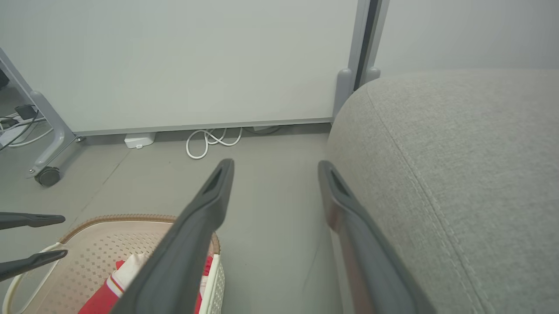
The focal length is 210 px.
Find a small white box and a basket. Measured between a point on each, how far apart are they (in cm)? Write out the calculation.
Small white box: at (138, 140), depth ≈ 76.5 cm
Basket: at (111, 237), depth ≈ 40.4 cm
Offset in the image plane ≈ 28.0 cm
Depth offset = 76.5 - 40.4 = 36.1 cm
Distance = √(offset in the image plane² + depth offset²) = √(28.0² + 36.1²) = 45.7 cm
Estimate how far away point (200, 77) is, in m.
0.611
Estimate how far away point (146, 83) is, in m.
0.620
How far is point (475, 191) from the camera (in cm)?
15.2
